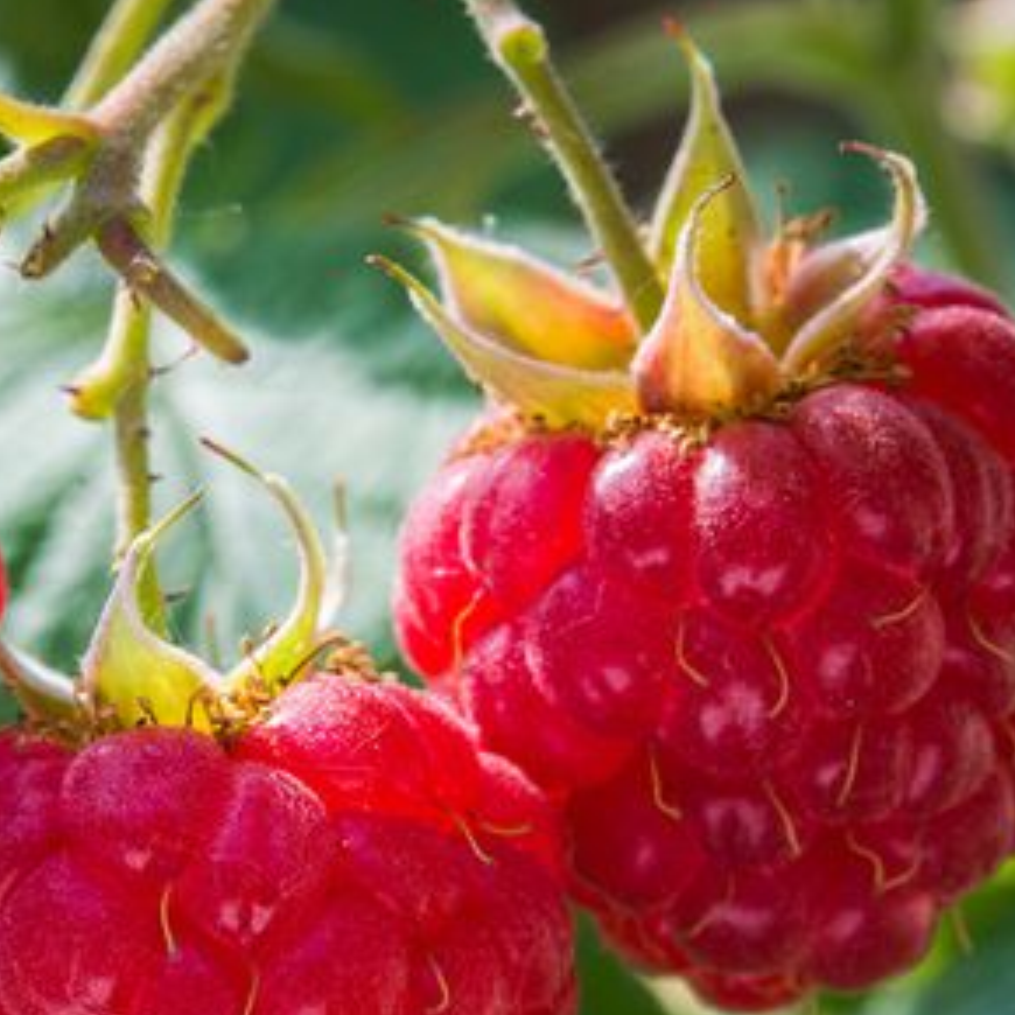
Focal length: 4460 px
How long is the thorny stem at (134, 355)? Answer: 1.6 centimeters
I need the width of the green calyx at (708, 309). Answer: 1.5 centimeters
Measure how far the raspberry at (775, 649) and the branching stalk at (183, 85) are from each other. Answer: 2.5 centimeters
